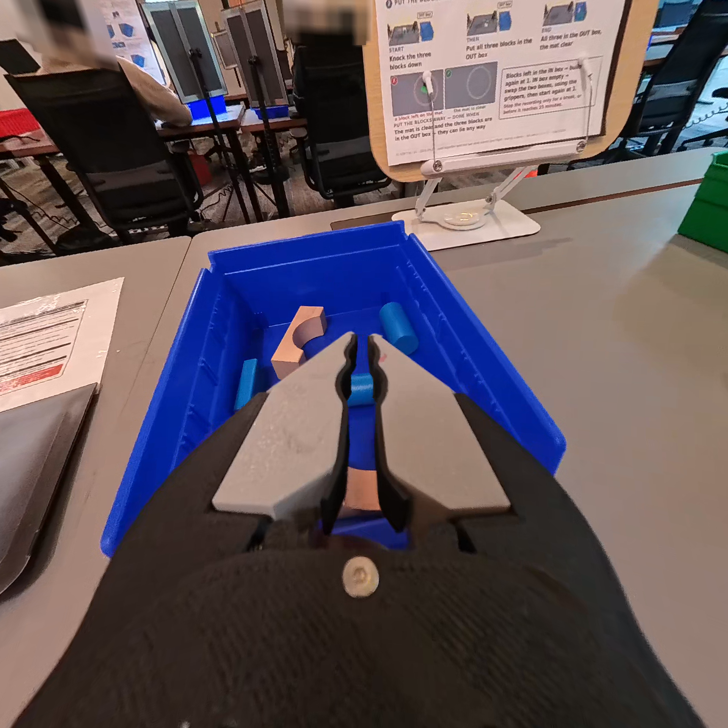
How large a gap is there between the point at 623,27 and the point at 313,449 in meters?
0.584

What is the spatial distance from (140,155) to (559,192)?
1911 mm

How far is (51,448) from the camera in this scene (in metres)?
0.278

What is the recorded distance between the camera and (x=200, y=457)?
0.243 ft

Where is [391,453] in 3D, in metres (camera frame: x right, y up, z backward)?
(0.007, -0.022, -0.076)

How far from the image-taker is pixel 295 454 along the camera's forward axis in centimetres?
7.5

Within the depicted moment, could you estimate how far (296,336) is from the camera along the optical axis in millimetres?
337

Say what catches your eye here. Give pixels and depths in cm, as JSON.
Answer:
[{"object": "blue block", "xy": [360, 388], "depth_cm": 27.5}, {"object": "wooden arch block", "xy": [299, 339], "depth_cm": 34.4}, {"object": "instruction stand", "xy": [465, 220], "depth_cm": 53.4}, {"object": "blue bin", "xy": [492, 378], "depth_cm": 19.2}, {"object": "blue cylinder", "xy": [397, 327], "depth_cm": 32.2}]

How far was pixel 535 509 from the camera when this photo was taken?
0.210 feet

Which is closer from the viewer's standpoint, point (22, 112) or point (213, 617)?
point (213, 617)

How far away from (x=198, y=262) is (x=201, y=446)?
1.801 feet

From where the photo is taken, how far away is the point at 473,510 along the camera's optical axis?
6.4cm

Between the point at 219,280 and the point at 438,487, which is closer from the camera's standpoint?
the point at 438,487

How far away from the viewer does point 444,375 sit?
0.262m

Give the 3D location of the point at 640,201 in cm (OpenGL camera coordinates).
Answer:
(50.1, 29.4, -55.3)

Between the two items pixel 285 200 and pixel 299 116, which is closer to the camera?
pixel 299 116

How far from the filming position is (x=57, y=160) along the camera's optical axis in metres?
4.107

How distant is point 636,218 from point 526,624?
0.694 metres
